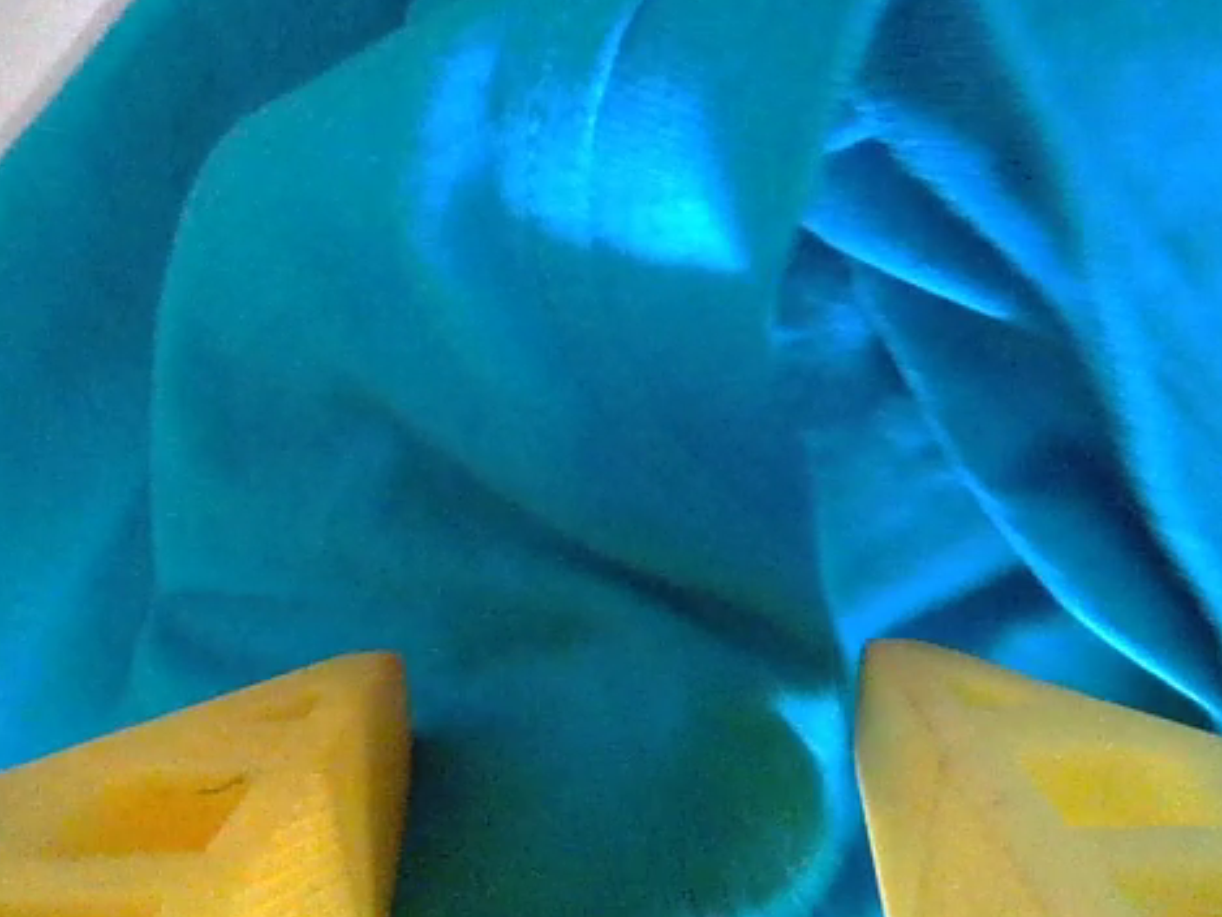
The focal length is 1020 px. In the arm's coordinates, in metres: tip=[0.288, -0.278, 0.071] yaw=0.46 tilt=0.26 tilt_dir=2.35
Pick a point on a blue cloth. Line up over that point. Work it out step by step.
Blue cloth: at (723, 194)
Where the gripper would land: (632, 698)
Error right in the picture ≈ 0.008 m
Error up in the picture ≈ 0.047 m
Picture right, in the arm's axes = (cos(yaw), sin(yaw)) = (cos(0.46), sin(0.46)) = (0.896, 0.444)
Picture up, in the arm's axes = (-sin(yaw), cos(yaw)) = (-0.444, 0.896)
Move = error right × picture right + error up × picture up = 0.008 × (0.896, 0.444) + 0.047 × (-0.444, 0.896) = (-0.014, 0.046) m
Goal = tip + move = (0.288, -0.278) + (-0.014, 0.046) = (0.274, -0.232) m
Distance to move = √((-0.014)² + 0.046²) = 0.048 m
Lined up to begin with (within 0.02 m)? 0.048 ≥ 0.02, so no
